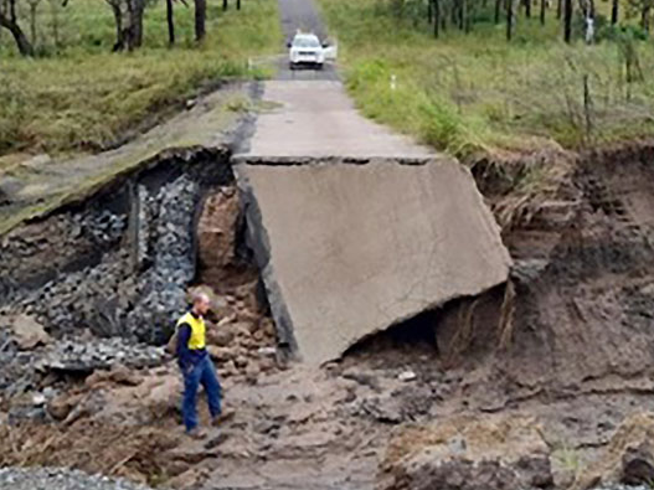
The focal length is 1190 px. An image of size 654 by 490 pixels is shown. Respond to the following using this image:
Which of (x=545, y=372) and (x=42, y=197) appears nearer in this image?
(x=545, y=372)

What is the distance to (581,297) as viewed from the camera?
53.0 ft

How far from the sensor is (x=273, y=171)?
55.4 feet

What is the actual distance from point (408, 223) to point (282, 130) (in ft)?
15.9

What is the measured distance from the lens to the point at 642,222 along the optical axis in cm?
1775

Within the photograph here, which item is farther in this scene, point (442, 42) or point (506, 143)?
point (442, 42)

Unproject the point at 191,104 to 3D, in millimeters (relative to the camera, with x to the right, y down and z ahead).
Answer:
(-2934, -3044, 25899)

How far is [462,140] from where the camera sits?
1704 centimetres

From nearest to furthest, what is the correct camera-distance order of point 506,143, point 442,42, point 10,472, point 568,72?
1. point 10,472
2. point 506,143
3. point 568,72
4. point 442,42

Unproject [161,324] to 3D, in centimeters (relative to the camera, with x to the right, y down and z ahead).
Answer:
(-214, 103, 1543)

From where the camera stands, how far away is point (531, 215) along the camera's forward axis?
16.1 meters

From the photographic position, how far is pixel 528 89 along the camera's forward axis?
70.7ft

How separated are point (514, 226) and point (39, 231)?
7.12 metres

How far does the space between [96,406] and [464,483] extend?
5572mm

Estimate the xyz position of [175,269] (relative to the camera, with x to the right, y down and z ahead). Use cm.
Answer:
(-210, 35, 1654)

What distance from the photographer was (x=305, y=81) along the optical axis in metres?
28.3

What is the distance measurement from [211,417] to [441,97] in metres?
9.77

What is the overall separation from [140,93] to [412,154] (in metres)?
12.0

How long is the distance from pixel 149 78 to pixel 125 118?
2534mm

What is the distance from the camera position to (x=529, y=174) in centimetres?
1670

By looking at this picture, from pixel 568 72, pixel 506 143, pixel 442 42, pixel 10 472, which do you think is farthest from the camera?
pixel 442 42

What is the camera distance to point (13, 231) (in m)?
18.0

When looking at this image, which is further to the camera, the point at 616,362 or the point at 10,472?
the point at 616,362
